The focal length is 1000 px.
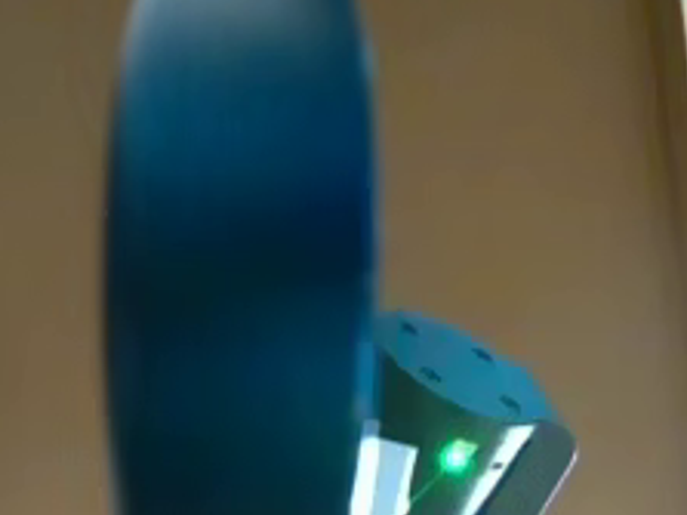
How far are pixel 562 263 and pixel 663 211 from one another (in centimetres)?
11.5

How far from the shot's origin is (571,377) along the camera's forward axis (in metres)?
1.00

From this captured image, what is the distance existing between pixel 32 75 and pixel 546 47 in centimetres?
50.9

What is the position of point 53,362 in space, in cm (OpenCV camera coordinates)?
(-29.1, 10.5, 97.8)

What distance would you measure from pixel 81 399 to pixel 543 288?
46.9 cm

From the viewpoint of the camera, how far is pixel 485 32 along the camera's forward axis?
100.2 cm

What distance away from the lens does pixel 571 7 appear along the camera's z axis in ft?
3.32

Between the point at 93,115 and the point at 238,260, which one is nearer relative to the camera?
the point at 238,260

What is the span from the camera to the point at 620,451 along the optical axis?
1.00 metres

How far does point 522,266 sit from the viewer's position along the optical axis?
1.00m

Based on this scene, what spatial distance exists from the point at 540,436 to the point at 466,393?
2.8 centimetres

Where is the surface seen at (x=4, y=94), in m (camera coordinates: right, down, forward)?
(-0.339, -0.163, 0.975)

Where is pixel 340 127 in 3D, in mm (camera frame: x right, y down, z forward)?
(0, -7, 52)

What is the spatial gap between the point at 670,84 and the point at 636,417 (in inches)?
12.83

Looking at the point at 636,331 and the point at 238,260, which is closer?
the point at 238,260

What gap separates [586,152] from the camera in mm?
1009

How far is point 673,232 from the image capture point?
3.337 ft

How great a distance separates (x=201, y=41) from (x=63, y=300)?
3.167 feet

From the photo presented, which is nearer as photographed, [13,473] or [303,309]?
[303,309]

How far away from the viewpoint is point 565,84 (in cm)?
100.8

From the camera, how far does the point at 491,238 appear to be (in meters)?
1.00
